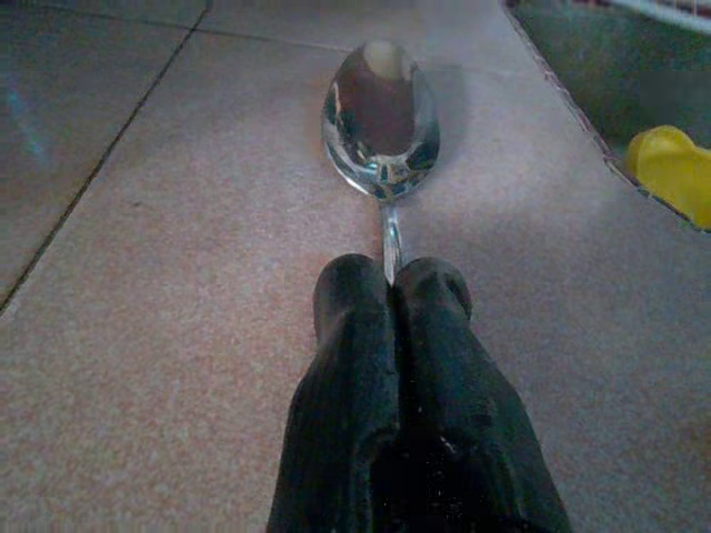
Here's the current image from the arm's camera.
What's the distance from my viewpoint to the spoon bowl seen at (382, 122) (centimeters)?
~15.2 centimeters
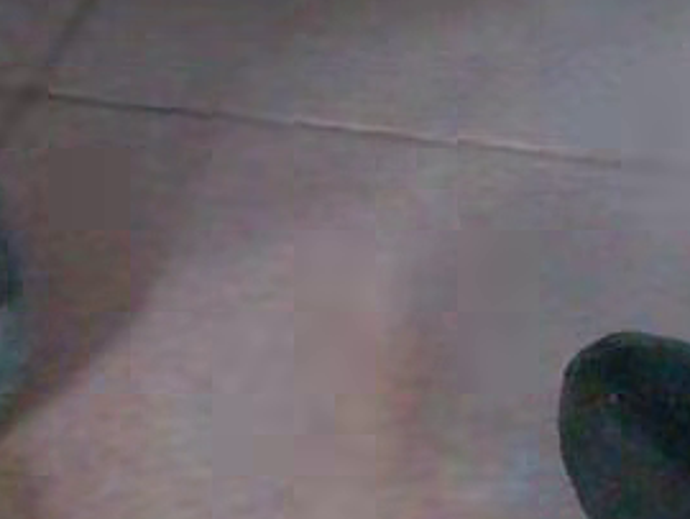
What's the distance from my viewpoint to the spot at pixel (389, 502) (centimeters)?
~15.4 centimeters
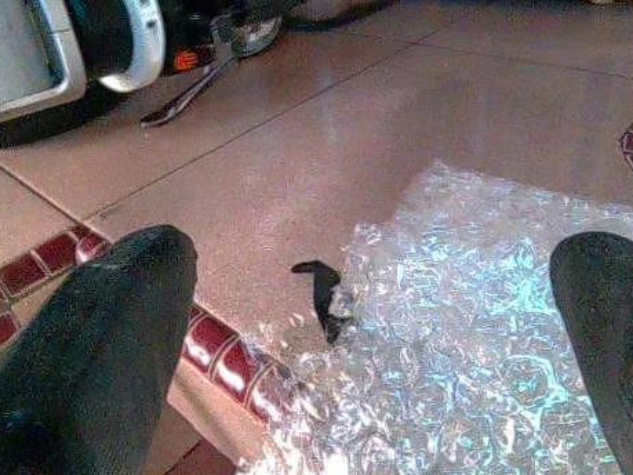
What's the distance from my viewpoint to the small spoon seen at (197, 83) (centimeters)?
~40.9 centimeters
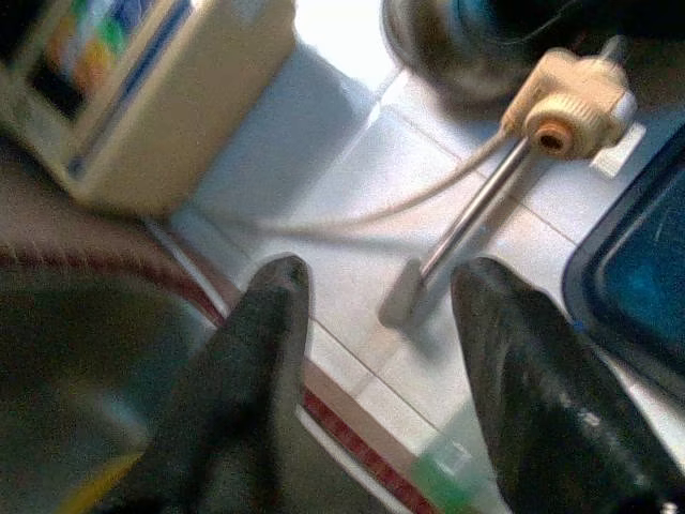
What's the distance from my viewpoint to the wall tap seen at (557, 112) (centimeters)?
~26.4 centimeters
